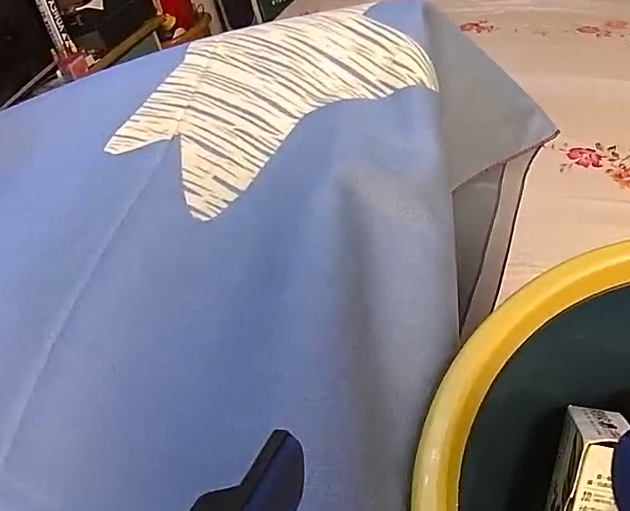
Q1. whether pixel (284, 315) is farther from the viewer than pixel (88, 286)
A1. no

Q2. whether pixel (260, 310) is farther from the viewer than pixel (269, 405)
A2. yes

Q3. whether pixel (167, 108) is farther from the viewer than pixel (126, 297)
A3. yes

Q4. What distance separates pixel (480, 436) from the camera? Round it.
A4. About 20 centimeters.

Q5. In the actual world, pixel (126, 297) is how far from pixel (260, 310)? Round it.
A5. My estimate is 7 centimeters.

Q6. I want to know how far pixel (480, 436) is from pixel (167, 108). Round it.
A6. Best guess: 26 centimeters.

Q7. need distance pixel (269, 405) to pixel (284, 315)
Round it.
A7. It's about 3 centimeters.

